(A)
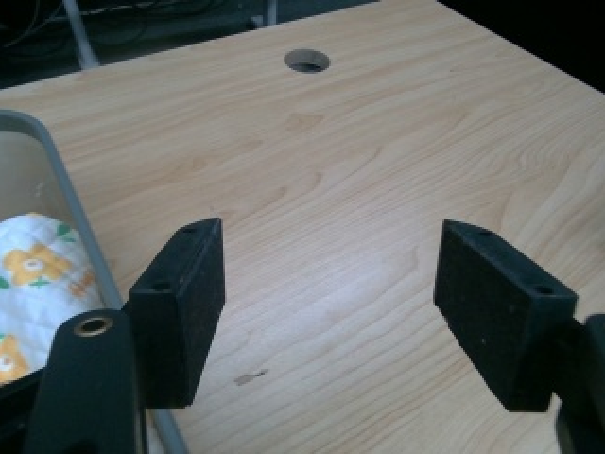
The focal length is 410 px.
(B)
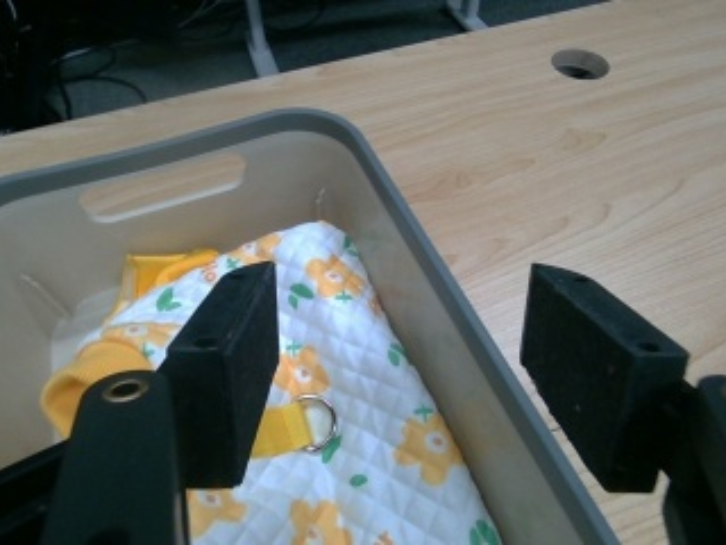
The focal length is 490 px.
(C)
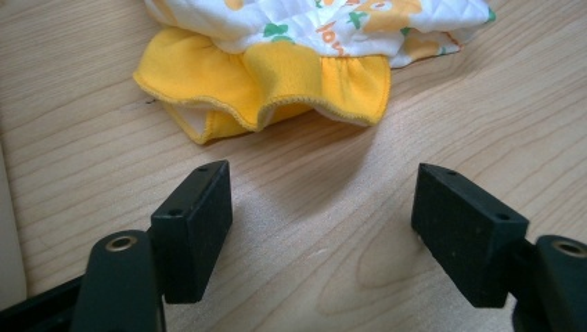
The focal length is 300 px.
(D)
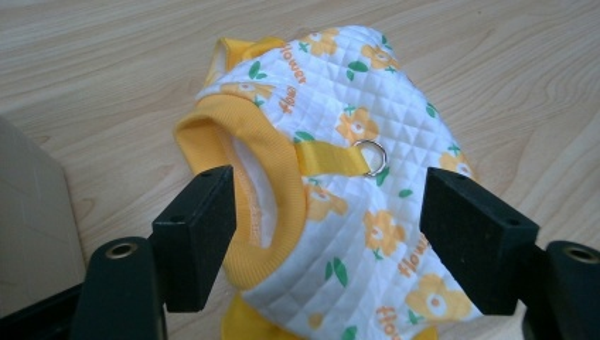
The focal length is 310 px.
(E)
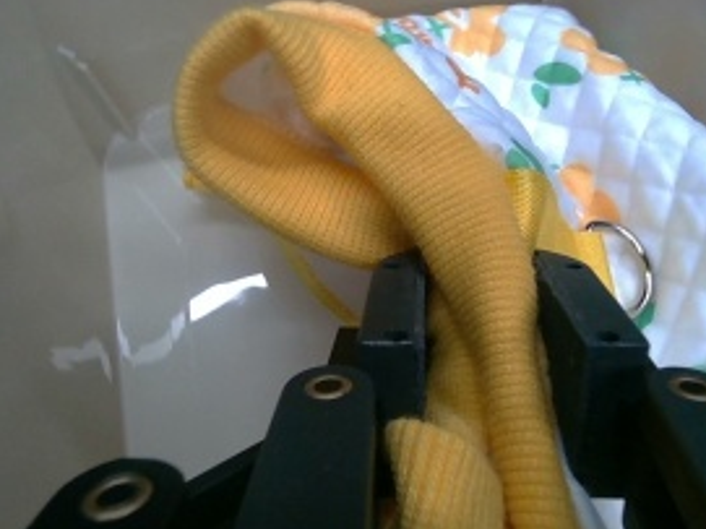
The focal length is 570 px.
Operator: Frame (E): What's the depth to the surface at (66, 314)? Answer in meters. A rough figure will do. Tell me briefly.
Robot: That's 0.16 metres.
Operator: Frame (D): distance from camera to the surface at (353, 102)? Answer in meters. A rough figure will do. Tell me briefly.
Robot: Roughly 0.20 metres from the viewpoint.
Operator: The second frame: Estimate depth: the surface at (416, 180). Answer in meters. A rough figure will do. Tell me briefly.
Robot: It's about 0.35 metres away.
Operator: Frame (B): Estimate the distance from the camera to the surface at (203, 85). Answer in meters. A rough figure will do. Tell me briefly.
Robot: 1.54 metres, roughly.
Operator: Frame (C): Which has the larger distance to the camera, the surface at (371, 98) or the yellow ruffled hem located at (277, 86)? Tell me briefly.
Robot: The surface at (371, 98) lies farther out.
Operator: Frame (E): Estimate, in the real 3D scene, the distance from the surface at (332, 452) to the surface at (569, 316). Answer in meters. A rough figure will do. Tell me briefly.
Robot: Just about 0.04 metres.
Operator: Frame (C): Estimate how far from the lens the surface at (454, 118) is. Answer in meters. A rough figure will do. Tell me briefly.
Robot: I'd estimate 0.13 metres.
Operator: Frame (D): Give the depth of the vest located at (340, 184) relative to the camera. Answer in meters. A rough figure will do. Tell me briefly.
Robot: Somewhere near 0.16 metres.
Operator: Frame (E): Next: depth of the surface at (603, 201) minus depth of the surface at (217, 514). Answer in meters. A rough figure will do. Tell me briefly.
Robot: by 0.08 metres
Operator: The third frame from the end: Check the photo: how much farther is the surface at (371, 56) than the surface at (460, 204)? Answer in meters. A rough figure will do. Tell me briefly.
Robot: The surface at (371, 56) is 0.05 metres farther back.
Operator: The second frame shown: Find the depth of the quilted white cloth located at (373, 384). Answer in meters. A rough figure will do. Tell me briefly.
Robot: I'd say 0.22 metres.
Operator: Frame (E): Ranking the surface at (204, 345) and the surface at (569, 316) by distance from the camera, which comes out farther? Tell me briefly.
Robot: I think the surface at (204, 345).
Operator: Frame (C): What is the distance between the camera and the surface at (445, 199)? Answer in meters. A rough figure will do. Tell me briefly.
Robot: It's roughly 0.08 metres from the lens.
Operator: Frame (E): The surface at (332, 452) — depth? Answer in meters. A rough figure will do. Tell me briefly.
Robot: Looks like 0.06 metres.
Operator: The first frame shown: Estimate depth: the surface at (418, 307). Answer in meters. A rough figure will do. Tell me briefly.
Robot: That's 0.26 metres.
